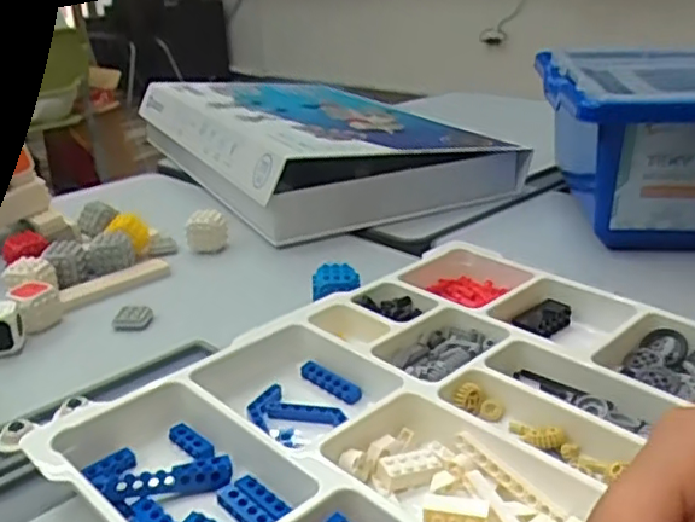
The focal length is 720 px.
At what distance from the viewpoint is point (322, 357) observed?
479 millimetres

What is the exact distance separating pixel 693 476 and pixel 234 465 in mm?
280

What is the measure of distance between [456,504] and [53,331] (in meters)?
0.35

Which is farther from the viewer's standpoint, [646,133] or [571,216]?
[571,216]

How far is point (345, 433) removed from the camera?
402 millimetres

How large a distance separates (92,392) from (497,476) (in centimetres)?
27.0

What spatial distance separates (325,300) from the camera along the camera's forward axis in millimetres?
523

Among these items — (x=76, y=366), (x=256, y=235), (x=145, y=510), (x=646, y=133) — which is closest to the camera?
(x=145, y=510)

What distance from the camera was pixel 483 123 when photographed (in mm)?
1403

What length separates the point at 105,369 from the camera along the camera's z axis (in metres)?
0.51

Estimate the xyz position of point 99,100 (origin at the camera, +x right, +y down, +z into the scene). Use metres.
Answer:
(-0.871, -0.561, 2.530)

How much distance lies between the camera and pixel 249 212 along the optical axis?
723 mm

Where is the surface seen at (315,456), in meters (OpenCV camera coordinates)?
(-0.016, 0.099, 0.366)

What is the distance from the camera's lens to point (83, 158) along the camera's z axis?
8.880ft

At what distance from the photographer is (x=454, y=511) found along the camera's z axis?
0.35 metres

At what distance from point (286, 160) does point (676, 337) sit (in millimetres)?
358

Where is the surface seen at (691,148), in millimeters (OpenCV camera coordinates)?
(288, -94, 602)

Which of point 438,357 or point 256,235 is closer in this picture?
point 438,357

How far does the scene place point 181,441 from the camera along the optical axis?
418 mm

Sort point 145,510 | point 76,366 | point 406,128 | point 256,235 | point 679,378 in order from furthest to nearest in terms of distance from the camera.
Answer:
point 406,128 → point 256,235 → point 76,366 → point 679,378 → point 145,510

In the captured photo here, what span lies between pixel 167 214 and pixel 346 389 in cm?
46.4

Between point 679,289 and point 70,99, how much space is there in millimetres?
2298

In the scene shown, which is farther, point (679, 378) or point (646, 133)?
point (646, 133)
